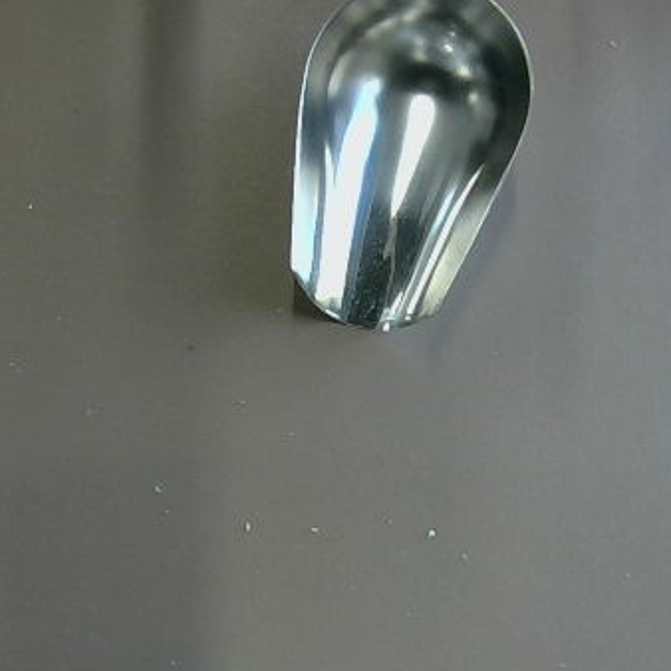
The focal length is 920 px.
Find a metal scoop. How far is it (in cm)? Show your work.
Pixel: (411, 151)
Edges: (296, 118), (522, 132)
Size in the image = √((522 − 296)² + (132 − 118)²) = 226 px
True size ≈ 9.6 cm
Distance = focal length × true size ÷ size in the image = 920 × 9.6 ÷ 226 = 39.1 cm
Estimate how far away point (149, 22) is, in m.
0.424
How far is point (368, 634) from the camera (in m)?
0.396
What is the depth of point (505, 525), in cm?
40.4
